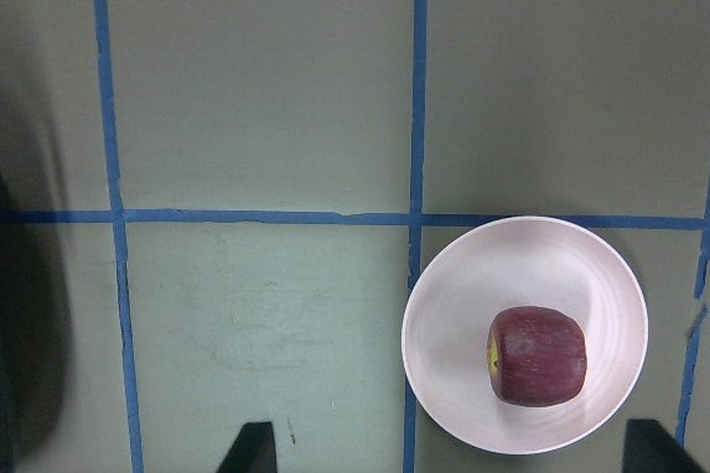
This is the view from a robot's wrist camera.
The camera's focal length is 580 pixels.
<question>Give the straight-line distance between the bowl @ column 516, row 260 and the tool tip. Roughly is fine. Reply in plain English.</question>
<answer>329 mm from the fingertips.</answer>
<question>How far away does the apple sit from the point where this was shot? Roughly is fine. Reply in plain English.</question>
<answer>I'd estimate 410 mm.</answer>
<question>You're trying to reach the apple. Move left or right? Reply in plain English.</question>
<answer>Hmm, right.</answer>
